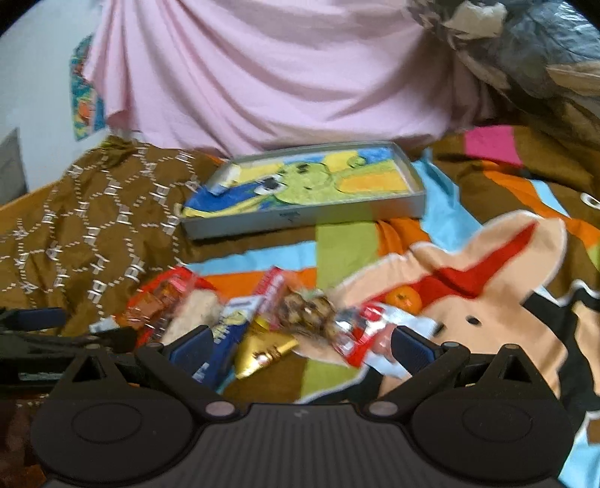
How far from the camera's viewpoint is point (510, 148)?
306mm

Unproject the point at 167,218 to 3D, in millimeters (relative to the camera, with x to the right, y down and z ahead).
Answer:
(-207, -64, 388)

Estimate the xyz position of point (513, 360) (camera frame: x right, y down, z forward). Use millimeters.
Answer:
(69, 32, 66)

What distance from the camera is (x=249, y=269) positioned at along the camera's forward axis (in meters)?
0.335

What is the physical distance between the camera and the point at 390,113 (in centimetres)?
50.0

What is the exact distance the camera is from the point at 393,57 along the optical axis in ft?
1.484

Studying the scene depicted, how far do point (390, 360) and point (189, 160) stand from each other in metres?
0.451

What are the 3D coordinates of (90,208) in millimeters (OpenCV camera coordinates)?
(-364, -89, 371)

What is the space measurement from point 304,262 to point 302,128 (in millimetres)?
323

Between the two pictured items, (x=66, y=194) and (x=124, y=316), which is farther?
(x=66, y=194)

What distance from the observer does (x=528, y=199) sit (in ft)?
0.829

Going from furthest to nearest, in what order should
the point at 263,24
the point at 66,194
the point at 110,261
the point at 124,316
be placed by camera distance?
the point at 263,24 → the point at 66,194 → the point at 110,261 → the point at 124,316

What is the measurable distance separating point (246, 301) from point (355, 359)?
0.408 ft

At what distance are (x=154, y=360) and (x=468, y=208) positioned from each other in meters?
0.370

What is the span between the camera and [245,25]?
1.473 feet

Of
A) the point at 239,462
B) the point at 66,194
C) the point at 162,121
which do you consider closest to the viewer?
the point at 239,462

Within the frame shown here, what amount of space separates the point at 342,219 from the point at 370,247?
0.054 m

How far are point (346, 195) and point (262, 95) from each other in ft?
1.018

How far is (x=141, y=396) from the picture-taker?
0.172ft

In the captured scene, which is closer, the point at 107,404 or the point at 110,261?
the point at 107,404

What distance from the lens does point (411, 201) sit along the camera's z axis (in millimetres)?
322

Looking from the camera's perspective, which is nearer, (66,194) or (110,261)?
(110,261)

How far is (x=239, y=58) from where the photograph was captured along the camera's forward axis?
1.607ft
